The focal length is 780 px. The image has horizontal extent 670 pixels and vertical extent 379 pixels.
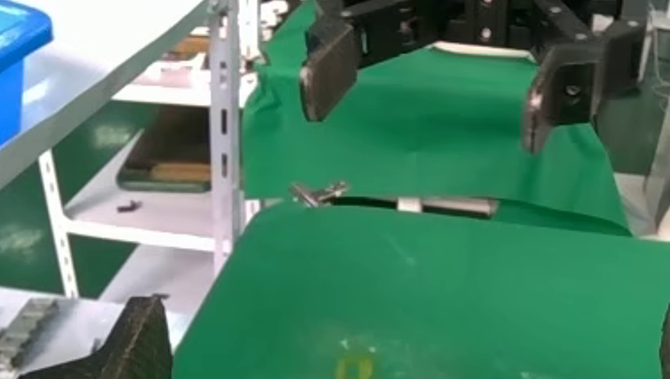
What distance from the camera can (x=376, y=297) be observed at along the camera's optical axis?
76.9cm

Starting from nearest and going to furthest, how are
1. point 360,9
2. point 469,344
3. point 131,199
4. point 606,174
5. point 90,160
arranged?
1. point 360,9
2. point 469,344
3. point 606,174
4. point 131,199
5. point 90,160

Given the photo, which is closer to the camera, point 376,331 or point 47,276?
point 376,331

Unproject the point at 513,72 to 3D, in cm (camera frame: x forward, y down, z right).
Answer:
(143.0, -21.0, 32.6)

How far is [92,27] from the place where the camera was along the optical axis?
1.971 feet

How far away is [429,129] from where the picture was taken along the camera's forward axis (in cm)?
142.2

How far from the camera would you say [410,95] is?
139.9cm

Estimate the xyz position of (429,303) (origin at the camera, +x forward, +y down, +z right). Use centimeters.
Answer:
(76.4, 11.3, 9.4)

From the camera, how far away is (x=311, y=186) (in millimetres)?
1469

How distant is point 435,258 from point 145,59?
0.394 meters

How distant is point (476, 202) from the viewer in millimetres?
1491

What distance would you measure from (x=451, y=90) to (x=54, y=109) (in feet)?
3.257

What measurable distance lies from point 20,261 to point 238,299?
1.618m

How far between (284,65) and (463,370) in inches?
33.91

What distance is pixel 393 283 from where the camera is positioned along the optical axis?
79.5 centimetres

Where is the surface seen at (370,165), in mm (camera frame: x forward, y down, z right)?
(1463, -42, 68)

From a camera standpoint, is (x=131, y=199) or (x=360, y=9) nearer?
(x=360, y=9)

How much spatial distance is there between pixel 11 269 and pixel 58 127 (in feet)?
6.079

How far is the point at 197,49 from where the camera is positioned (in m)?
1.692

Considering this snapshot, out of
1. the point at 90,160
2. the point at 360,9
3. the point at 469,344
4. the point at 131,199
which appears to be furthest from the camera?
the point at 90,160

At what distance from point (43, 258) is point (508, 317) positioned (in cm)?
176.0

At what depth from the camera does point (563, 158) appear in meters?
1.374

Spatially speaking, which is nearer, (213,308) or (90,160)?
(213,308)
